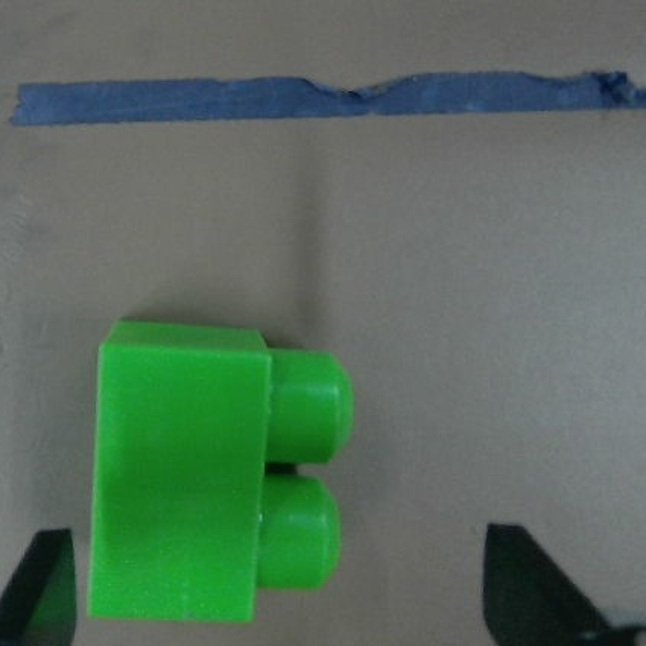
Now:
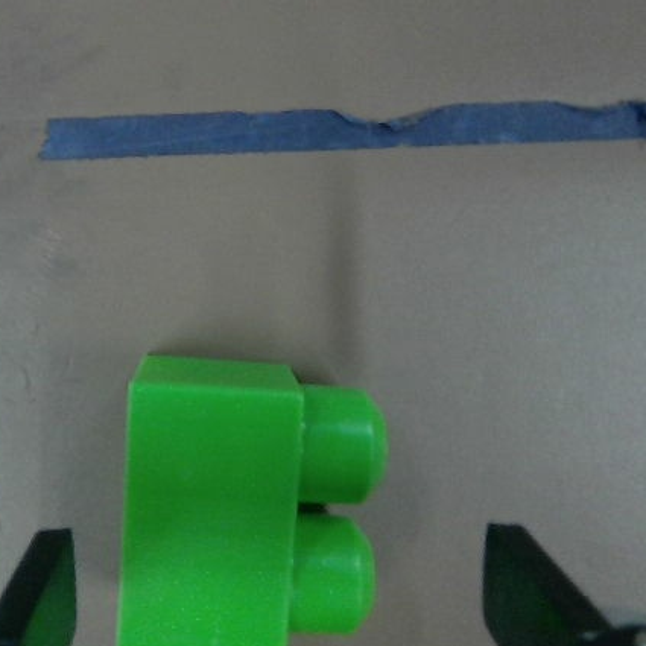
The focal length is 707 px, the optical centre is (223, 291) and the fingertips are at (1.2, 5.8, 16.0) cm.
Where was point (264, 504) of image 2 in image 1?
[232, 464]
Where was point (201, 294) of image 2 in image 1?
[172, 259]
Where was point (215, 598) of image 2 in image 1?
[184, 556]
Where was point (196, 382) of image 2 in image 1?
[166, 346]
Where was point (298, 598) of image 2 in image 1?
[265, 554]
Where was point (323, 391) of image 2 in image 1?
[290, 355]
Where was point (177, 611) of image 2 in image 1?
[147, 571]
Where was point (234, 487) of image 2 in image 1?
[203, 447]
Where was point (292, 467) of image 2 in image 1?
[260, 428]
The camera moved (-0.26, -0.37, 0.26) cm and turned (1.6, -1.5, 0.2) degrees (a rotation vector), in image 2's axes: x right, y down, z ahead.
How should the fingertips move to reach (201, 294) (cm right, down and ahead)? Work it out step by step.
Match in image 1: (172, 259)
Lens distortion: small
Corrected for the turn = (172, 259) rotated by (-1.6, 1.5, -0.2) degrees = (191, 279)
Parallax in y = 279 - 294 = -15 px
Pixels from centre = 279 - 291 = -12 px
Depth = (focal length × move down - pixels from centre × move ahead) / parallax = (707 × (-0.37) - (-12) × 0.26) / (-15) = (-261.59 - (-3.12)) / (-15) = -258.47 / (-15) = 17.2 cm
Right of the camera = (x - centre x) × depth / focal length = (201 - 223) × 17.2 / 707 = -0.5 cm
Down from the camera = (y - centre y) × depth / focal length = (294 - 291) × 17.2 / 707 = 0.1 cm
From the fingertips = (right, down, depth) - fingertips = (-0.5, 0.1, 17.2) - (1.2, 5.8, 16.0) = (-1.7, -5.7, 1.2) cm
Between the fingers? no
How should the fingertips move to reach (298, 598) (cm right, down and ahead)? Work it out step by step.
Match in image 1: (265, 554)
Lens distortion: small
Corrected for the turn = (265, 554) rotated by (-1.6, 1.5, -0.2) degrees = (285, 577)
Parallax in y = 577 - 598 = -21 px
Pixels from centre = 577 - 291 = 286 px
Depth = (focal length × move down - pixels from centre × move ahead) / parallax = (707 × (-0.37) - 286 × 0.26) / (-21) = (-261.59 - 74.36) / (-21) = -335.95 / (-21) = 16.0 cm
Right of the camera = (x - centre x) × depth / focal length = (298 - 223) × 16.0 / 707 = 1.7 cm
Down from the camera = (y - centre y) × depth / focal length = (598 - 291) × 16.0 / 707 = 6.9 cm
From the fingertips = (right, down, depth) - fingertips = (1.7, 6.9, 16.0) - (1.2, 5.8, 16.0) = (0.5, 1.1, 0.0) cm
Between the fingers? maybe
